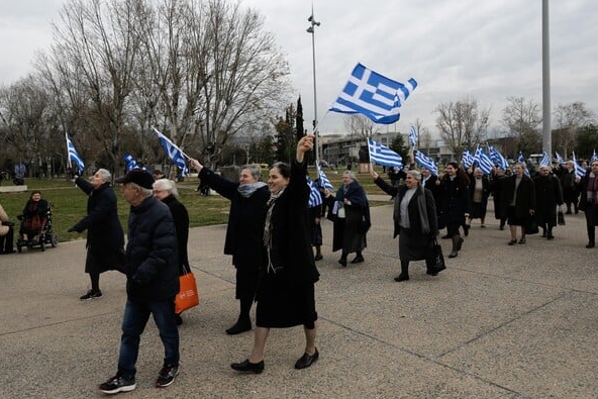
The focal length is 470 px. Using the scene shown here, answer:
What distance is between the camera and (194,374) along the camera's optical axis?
3881mm

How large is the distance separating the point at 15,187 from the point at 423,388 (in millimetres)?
36858

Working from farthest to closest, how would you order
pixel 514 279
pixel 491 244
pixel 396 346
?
pixel 491 244, pixel 514 279, pixel 396 346

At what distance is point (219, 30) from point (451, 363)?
2921 centimetres

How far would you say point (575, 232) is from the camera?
10.9m

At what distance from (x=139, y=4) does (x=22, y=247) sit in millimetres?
23039

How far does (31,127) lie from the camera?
179 feet

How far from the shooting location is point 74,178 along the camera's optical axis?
25.4ft

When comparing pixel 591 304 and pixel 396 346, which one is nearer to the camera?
pixel 396 346

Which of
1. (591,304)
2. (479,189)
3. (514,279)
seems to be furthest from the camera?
(479,189)

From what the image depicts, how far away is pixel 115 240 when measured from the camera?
20.3ft

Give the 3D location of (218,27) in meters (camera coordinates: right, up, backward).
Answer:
(-5.06, 10.83, -29.71)

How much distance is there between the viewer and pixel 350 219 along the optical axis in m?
8.06

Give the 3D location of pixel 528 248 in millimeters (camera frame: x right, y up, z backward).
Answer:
(4399, -947, -9016)

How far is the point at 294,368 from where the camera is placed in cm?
394

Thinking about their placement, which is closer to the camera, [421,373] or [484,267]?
[421,373]

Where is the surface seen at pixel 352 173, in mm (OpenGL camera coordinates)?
(929, 460, -8242)

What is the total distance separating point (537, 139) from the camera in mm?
63770

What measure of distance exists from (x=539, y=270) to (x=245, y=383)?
5424 millimetres

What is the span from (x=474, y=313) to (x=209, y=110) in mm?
28547

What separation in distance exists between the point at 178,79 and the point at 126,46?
12.4 ft

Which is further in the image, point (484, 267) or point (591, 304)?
point (484, 267)

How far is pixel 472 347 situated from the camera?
427 cm
